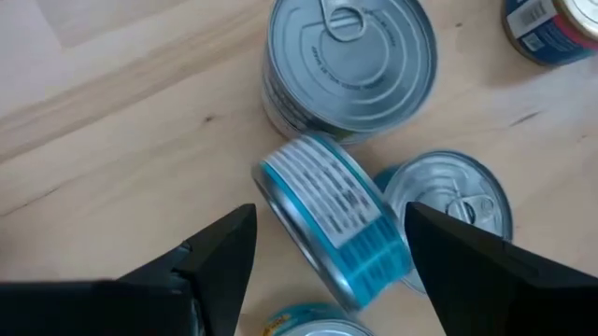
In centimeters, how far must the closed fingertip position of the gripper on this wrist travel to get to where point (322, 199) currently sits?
0.8

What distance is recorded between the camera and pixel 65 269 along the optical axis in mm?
166

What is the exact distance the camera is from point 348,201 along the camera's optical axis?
0.372 feet

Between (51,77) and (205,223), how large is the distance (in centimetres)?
12.5

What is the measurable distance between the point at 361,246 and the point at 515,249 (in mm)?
49

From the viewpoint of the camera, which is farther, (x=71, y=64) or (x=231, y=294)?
(x=71, y=64)

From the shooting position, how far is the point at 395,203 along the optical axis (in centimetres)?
17.1

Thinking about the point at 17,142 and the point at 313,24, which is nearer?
the point at 313,24

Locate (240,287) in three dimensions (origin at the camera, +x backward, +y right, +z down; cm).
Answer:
(-9.0, -1.7, 3.5)

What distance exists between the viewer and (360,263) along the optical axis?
0.108m

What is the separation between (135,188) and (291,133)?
97mm

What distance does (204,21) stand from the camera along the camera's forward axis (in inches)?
7.76

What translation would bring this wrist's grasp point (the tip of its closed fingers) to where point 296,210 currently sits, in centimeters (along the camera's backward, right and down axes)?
(-0.3, -1.1, -0.3)

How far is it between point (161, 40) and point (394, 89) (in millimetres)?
147

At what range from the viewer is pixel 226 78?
7.66 inches

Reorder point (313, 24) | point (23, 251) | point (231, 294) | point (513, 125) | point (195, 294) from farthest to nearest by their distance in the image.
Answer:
point (513, 125)
point (23, 251)
point (313, 24)
point (231, 294)
point (195, 294)

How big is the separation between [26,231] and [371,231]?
18.5 cm

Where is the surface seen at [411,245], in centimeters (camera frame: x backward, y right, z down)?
(-10.0, 3.8, 2.5)

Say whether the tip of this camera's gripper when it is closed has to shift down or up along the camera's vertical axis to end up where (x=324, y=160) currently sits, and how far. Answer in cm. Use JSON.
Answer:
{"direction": "up", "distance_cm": 2.2}

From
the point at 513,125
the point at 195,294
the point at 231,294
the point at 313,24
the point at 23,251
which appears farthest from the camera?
the point at 513,125

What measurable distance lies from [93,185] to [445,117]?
0.234 m

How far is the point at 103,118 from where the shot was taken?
0.589 ft

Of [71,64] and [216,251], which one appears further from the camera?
[71,64]

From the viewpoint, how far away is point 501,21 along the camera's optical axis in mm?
239

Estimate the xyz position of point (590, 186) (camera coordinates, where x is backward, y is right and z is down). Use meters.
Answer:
(-0.234, 0.229, 0.014)

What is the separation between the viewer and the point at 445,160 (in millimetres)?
181

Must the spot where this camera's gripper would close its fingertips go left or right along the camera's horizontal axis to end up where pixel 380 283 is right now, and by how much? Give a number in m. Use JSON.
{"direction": "right", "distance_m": 0.021}
